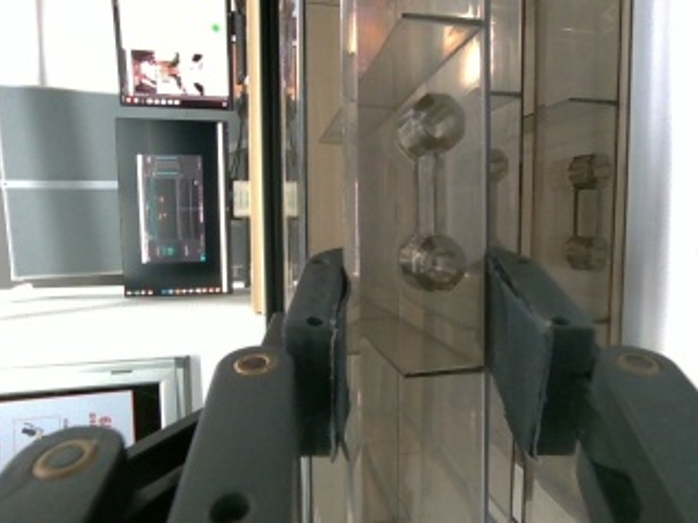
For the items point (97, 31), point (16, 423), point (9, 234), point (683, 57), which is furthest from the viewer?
point (97, 31)

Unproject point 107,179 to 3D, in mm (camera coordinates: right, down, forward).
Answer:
(-881, -299, 1762)

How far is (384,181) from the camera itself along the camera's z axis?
3.65 inches

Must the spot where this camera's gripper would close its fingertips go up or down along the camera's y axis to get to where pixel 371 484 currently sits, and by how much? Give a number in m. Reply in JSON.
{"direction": "down", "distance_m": 0.037}

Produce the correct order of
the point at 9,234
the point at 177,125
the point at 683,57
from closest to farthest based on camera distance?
1. the point at 683,57
2. the point at 177,125
3. the point at 9,234

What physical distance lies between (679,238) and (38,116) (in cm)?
204.7

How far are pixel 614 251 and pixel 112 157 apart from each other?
1901 mm

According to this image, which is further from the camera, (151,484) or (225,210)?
(225,210)

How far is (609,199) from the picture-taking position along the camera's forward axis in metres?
0.147

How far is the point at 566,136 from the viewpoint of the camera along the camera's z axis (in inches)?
5.71

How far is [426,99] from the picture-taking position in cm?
9.3

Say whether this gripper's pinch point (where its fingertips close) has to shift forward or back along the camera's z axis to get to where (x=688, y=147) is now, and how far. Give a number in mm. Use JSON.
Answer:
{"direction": "forward", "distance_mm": 18}

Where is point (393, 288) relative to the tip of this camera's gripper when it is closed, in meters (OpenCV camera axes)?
(-0.005, -0.002, -0.018)

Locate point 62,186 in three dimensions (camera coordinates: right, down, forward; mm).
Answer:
(-1039, -273, 1749)

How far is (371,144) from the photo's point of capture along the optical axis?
0.301 feet

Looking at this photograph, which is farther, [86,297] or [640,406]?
[86,297]

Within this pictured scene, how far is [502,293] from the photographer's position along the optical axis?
0.089m

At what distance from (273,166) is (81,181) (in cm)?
111.5

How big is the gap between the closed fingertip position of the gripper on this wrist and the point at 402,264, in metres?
0.020

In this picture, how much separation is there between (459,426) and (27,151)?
204.7cm

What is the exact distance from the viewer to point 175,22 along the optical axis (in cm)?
154.2

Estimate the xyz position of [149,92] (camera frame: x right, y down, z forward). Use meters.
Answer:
(-0.650, -0.552, 1.566)

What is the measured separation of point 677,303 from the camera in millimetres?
136

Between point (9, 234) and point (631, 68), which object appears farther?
point (9, 234)

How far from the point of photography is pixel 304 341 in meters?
0.077

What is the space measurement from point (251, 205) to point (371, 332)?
1.152 metres

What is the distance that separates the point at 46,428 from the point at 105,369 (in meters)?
0.200
